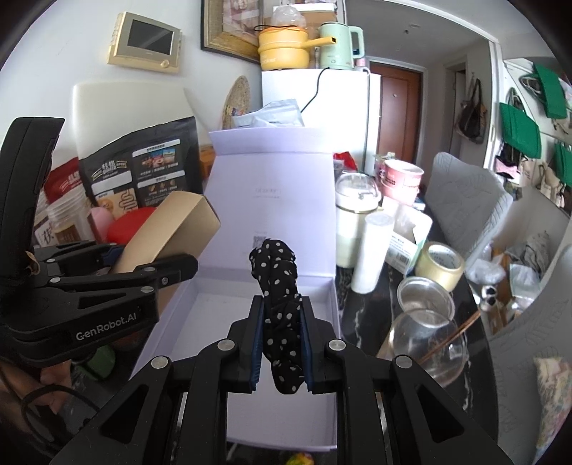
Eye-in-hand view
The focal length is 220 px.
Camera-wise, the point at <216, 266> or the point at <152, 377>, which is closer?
The point at <152, 377>
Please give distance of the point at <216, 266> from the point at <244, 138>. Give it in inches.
9.0 inches
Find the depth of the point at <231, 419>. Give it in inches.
7.4 inches
